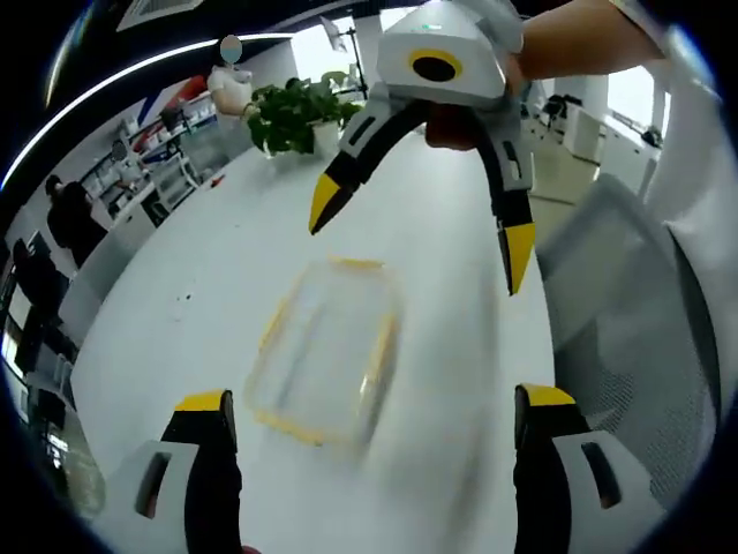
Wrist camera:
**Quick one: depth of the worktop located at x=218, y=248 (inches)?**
approx. 18.3 in

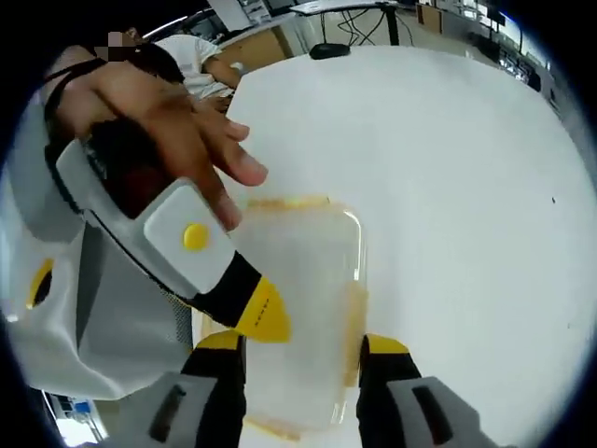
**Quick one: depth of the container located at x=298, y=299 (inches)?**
approx. 7.5 in

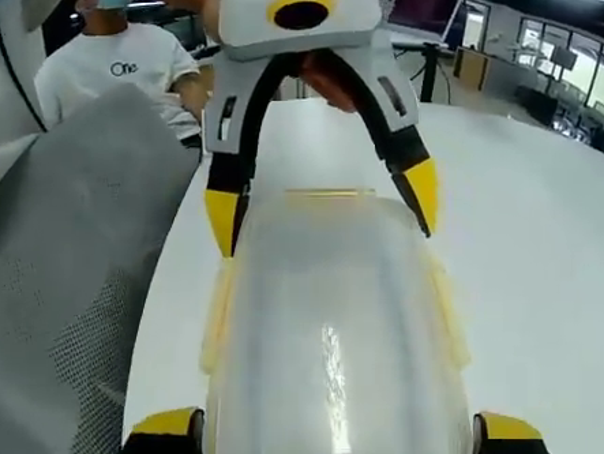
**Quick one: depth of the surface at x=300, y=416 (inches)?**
approx. 4.9 in

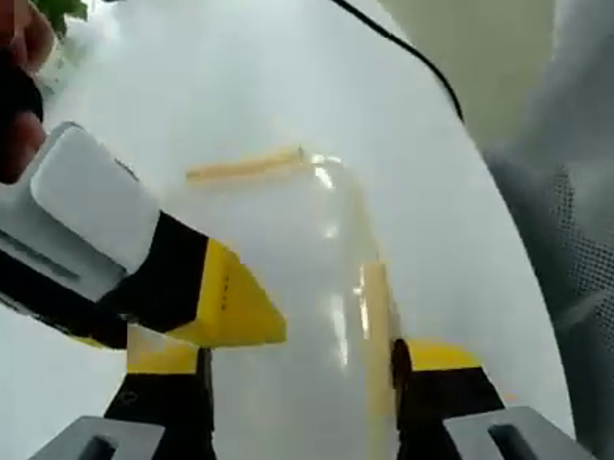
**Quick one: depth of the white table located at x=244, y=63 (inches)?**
approx. 11.7 in

